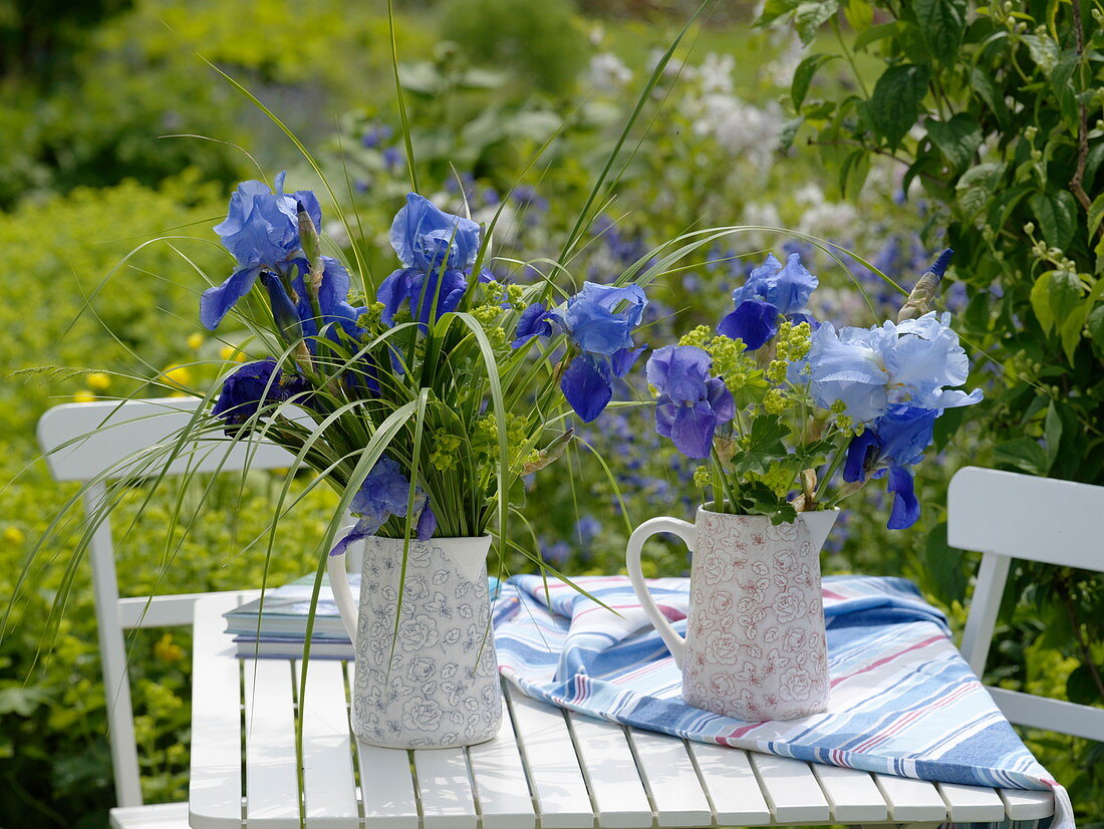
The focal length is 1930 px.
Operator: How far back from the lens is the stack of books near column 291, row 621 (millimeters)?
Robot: Roughly 1940 millimeters.
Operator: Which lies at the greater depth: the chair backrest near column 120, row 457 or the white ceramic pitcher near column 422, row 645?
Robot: The chair backrest, I'd say.
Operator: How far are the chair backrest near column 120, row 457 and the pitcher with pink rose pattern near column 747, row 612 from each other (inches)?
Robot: ~33.6 inches
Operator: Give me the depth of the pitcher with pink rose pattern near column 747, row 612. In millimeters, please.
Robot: It's about 1712 millimeters away.
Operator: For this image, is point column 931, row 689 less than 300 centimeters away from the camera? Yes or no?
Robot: yes
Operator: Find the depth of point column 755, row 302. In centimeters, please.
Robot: Estimated at 170.3 centimeters.
